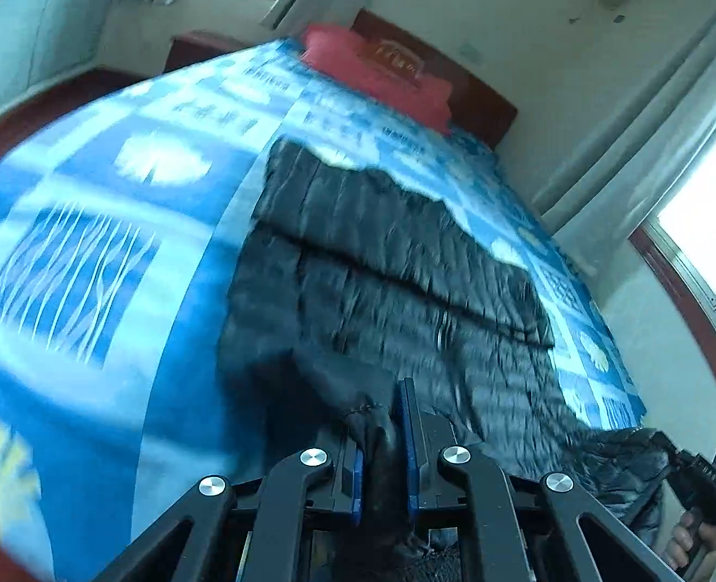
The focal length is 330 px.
Query: Give the pixel coordinates of a dark headboard.
Result: <469, 94>
Query: How far is the point at <510, 96> from me, looking through this camera, in cm? Tell me briefly.
Result: About 166.2 centimetres from the camera.
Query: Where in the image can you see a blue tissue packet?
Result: I'd need a view that shows the blue tissue packet, and this one doesn't.
